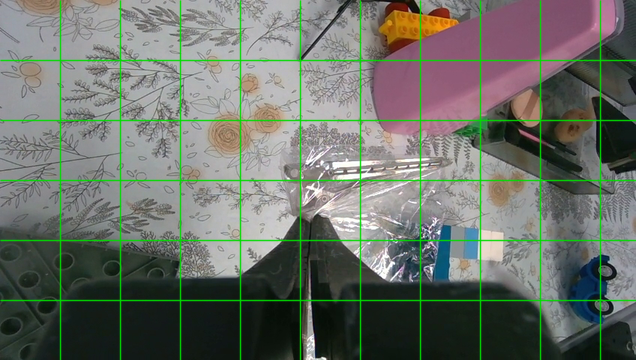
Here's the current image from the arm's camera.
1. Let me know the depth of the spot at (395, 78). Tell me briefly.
Maybe 0.344 m.
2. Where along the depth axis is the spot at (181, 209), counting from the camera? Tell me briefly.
About 0.284 m.
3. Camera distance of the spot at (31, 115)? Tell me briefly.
Approximately 0.247 m.
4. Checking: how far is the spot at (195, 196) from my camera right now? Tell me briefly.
About 0.289 m.
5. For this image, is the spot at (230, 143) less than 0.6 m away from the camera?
Yep
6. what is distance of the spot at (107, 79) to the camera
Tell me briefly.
Around 0.269 m.
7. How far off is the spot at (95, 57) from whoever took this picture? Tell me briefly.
It's roughly 0.267 m from the lens.
